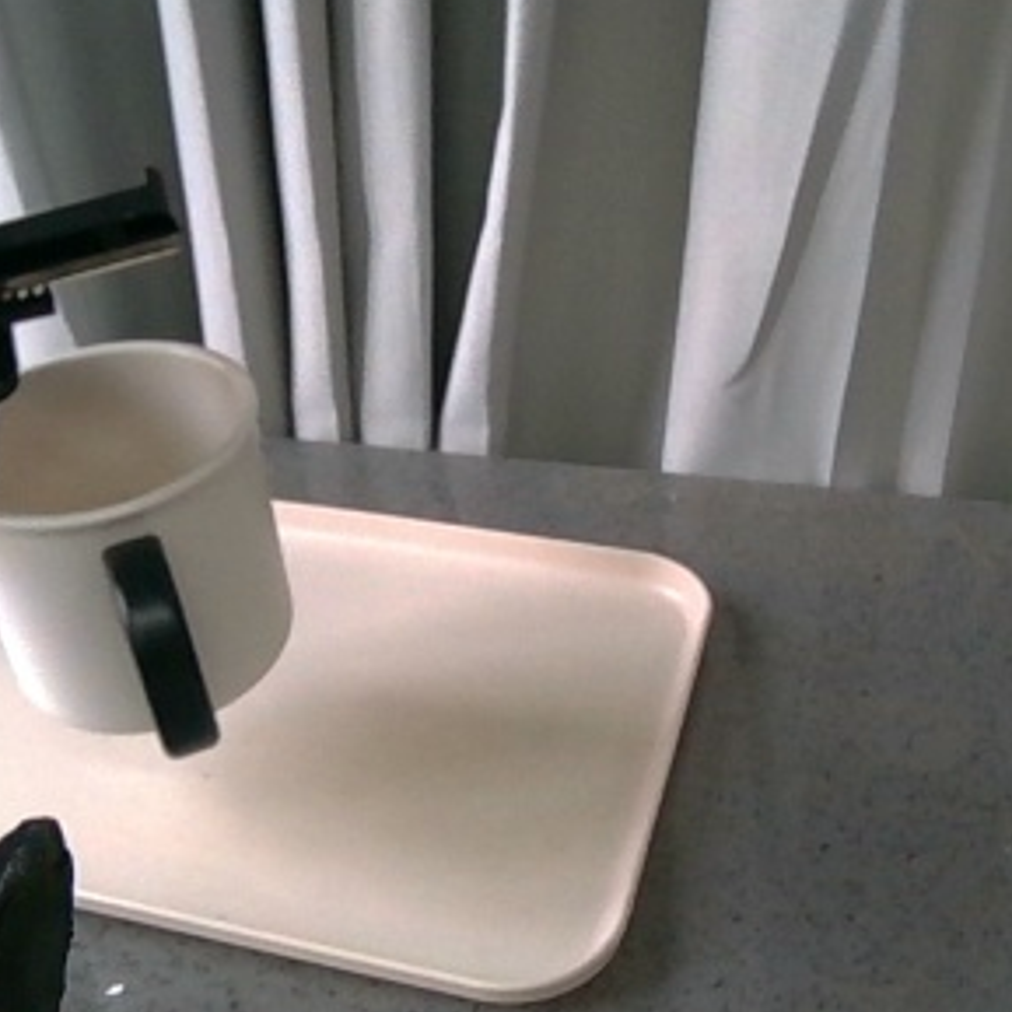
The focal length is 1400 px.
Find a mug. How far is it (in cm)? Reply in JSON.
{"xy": [120, 548], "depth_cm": 35.7}
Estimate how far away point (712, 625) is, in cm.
54.3
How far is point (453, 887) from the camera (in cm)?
42.4
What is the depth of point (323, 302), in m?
0.626
